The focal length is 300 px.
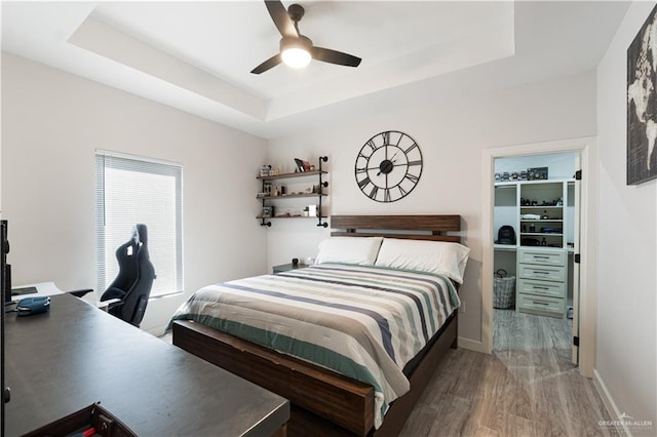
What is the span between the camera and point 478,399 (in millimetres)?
2160

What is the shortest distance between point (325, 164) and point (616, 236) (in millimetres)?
2956

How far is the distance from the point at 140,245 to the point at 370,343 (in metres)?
2.00

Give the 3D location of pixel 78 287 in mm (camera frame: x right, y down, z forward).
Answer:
(-2243, 622, 2697)

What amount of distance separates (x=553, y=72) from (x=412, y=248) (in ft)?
6.34

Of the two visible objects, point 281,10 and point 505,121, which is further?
point 505,121

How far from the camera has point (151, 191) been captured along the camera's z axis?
3.31 metres

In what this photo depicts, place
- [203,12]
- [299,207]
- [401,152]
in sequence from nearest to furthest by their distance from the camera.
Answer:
[203,12] → [401,152] → [299,207]

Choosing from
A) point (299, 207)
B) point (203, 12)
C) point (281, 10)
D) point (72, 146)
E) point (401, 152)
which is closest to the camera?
point (281, 10)

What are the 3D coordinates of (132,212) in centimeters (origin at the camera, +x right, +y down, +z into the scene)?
(-206, -6, 317)

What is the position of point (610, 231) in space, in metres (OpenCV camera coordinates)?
(2.00, 0.09, 2.13)

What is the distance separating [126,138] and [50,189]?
0.81m

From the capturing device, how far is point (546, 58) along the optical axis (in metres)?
2.35

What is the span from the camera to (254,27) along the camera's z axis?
7.88 feet

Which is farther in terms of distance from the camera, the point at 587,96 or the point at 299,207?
the point at 299,207

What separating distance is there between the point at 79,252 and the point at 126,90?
63.9 inches

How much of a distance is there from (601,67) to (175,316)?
12.6 ft

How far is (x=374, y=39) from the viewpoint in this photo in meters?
2.58

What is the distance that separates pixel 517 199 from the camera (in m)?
4.40

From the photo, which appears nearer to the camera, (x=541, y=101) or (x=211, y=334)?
(x=211, y=334)

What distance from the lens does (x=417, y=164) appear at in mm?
3365

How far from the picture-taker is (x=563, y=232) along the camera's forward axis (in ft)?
13.7

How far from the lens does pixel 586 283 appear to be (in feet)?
8.24
